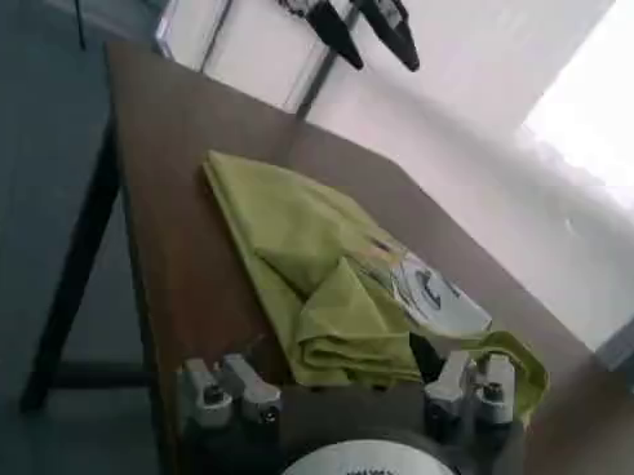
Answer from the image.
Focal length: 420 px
lens-to-point (557, 127) distance: 83.0 cm.
greater camera distance (point (470, 48), point (196, 147)): Point (470, 48).
point (203, 256)–point (470, 48) distance: 97.5 cm.
